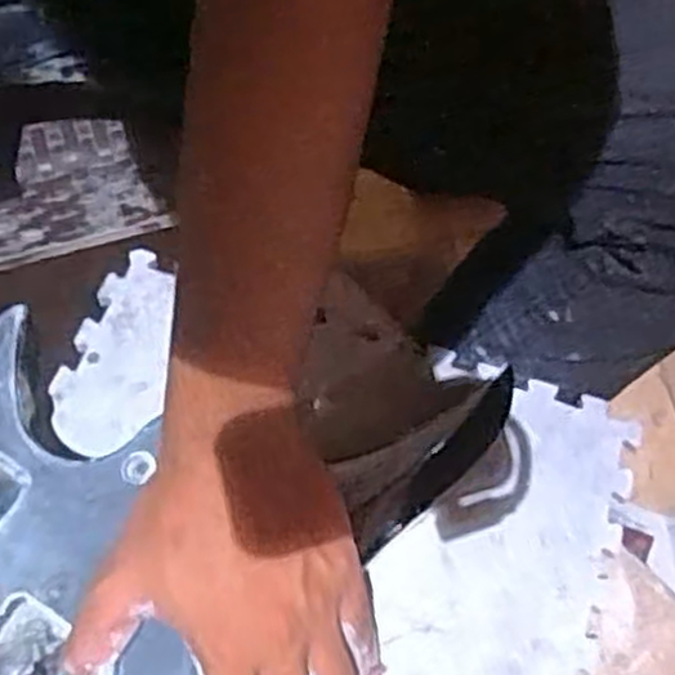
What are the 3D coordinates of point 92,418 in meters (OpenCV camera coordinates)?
(-0.129, 0.041, 0.513)

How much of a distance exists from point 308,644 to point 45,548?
127 mm

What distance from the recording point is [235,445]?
1.381 ft

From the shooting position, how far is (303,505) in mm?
429

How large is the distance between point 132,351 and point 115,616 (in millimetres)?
160

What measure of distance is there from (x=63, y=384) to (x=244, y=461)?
14.9cm

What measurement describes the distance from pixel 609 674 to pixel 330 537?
16.6 cm

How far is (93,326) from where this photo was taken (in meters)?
0.53

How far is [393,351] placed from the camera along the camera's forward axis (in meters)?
0.54

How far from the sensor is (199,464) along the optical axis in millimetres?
414

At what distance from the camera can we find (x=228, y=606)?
0.41 meters

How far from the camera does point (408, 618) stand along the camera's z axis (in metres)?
0.48

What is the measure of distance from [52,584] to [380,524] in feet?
0.49

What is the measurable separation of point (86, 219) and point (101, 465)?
0.593 feet

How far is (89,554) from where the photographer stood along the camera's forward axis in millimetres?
442

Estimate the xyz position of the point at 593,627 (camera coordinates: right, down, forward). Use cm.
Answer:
(12.8, 14.3, 48.1)

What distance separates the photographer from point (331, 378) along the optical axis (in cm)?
52.7

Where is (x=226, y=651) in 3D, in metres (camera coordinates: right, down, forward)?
(-0.045, 0.127, 0.404)
